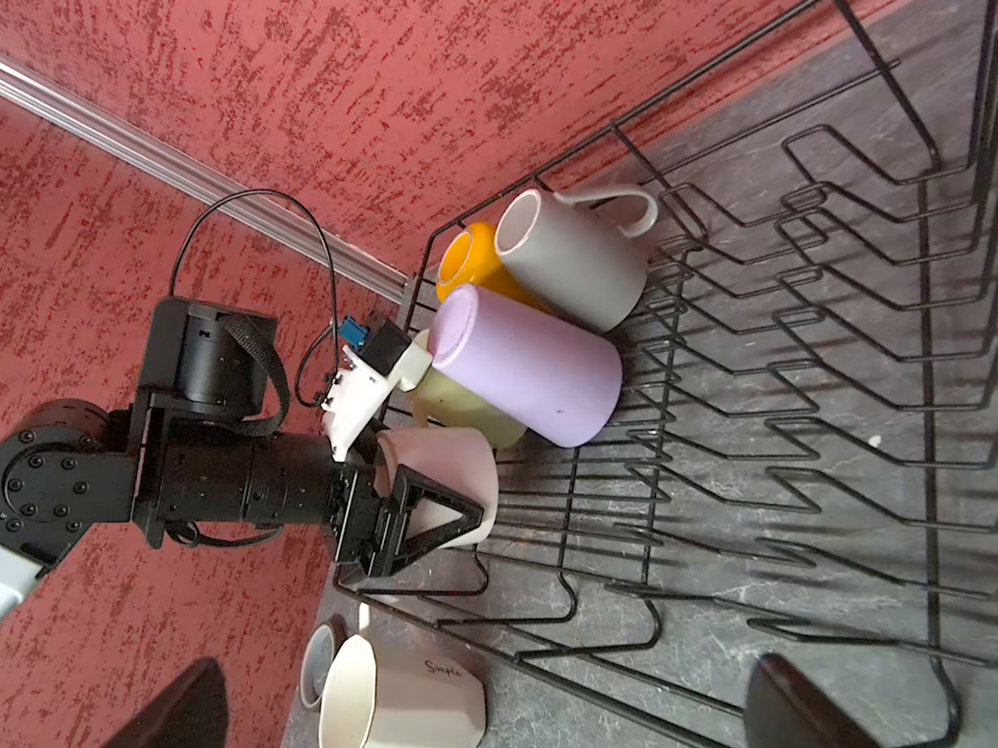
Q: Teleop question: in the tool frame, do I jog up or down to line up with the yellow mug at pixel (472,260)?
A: Down
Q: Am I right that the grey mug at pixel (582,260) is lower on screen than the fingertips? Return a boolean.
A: False
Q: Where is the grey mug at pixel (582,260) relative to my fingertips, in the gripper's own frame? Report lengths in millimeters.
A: 81 mm right, 34 mm down and 339 mm forward
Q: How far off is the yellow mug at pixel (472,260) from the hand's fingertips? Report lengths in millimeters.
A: 405 mm
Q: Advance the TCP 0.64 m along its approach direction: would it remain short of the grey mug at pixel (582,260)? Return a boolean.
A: False
